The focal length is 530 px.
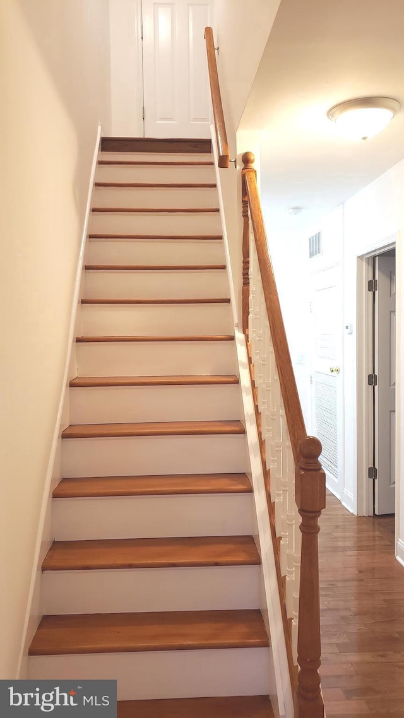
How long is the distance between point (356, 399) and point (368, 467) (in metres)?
0.54

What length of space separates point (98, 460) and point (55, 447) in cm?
21

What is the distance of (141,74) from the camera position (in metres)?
4.95

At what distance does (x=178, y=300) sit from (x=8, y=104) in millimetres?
1461

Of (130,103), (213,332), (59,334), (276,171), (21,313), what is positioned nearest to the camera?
(21,313)

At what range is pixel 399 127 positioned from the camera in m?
2.73

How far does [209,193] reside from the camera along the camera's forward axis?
11.9 feet

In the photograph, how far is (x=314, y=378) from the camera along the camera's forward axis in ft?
18.1

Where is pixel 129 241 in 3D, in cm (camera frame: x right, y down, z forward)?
(-44, -72, 324)

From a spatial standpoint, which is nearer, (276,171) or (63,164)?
(63,164)

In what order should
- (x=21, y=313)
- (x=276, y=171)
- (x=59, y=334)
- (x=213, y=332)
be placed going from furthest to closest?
1. (x=276, y=171)
2. (x=213, y=332)
3. (x=59, y=334)
4. (x=21, y=313)

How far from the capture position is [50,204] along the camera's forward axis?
220 centimetres

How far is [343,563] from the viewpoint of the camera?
332 cm

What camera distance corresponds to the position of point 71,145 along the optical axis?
271cm

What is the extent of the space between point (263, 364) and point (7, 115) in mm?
1224

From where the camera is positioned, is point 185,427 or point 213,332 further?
point 213,332

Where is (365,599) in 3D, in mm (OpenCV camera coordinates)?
(884, 1305, 2863)

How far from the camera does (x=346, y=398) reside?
4426mm

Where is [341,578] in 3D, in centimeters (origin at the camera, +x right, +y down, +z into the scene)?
(82, 129, 311)

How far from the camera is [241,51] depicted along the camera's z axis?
2.49 m

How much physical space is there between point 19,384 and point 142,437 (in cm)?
71

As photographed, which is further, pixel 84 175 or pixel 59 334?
pixel 84 175

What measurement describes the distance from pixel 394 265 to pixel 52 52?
115 inches
